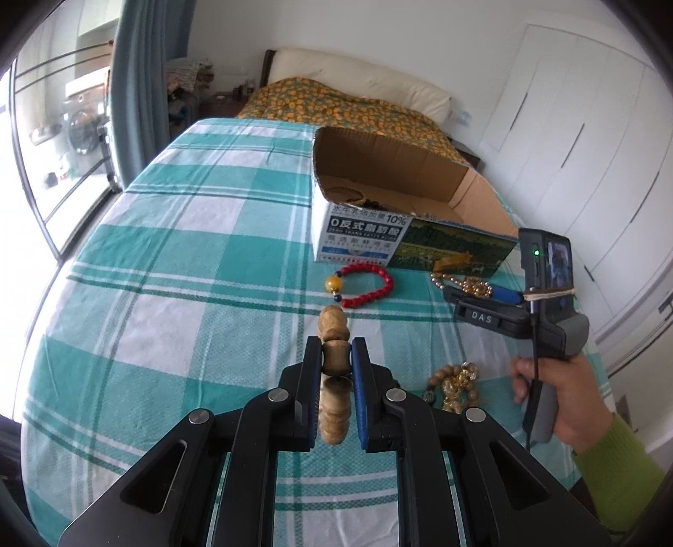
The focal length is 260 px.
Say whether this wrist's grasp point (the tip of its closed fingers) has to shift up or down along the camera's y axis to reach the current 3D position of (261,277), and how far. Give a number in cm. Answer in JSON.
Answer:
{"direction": "up", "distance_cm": 3.6}

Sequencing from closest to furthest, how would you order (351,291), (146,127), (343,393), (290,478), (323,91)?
(343,393)
(290,478)
(351,291)
(146,127)
(323,91)

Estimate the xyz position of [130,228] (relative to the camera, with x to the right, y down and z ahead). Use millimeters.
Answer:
(-263, -65, 255)

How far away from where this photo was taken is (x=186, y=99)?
146.3cm

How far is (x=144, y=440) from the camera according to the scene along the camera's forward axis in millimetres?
128

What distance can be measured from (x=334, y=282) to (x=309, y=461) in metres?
0.168

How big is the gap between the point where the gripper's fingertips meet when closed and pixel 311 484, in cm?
11.6

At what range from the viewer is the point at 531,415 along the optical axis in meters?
0.179

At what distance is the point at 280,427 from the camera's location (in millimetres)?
68

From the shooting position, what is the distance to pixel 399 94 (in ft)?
6.012

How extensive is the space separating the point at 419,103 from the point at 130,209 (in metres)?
2.475

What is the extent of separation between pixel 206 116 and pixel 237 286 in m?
2.326

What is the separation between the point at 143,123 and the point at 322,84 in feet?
4.571

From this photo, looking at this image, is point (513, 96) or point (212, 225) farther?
point (513, 96)

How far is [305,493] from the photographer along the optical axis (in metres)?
0.139

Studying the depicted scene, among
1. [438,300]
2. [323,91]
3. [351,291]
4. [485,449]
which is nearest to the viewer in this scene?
[485,449]

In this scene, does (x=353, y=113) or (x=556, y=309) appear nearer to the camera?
(x=556, y=309)

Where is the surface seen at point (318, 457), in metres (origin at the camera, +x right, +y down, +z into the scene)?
(-0.012, 0.132, 0.160)

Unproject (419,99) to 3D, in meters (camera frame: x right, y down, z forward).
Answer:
(0.783, -1.644, 1.876)

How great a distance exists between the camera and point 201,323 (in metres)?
0.209

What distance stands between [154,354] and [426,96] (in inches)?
102.96

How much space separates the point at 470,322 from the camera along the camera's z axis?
226 millimetres

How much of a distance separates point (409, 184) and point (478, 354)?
315mm

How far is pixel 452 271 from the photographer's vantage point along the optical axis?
326mm

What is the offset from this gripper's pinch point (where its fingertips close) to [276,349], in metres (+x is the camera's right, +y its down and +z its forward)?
(-0.049, 0.025, 0.082)

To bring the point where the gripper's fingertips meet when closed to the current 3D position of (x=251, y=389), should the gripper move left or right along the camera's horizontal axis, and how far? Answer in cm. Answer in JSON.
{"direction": "left", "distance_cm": 6.5}

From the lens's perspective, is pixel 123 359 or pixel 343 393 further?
pixel 123 359
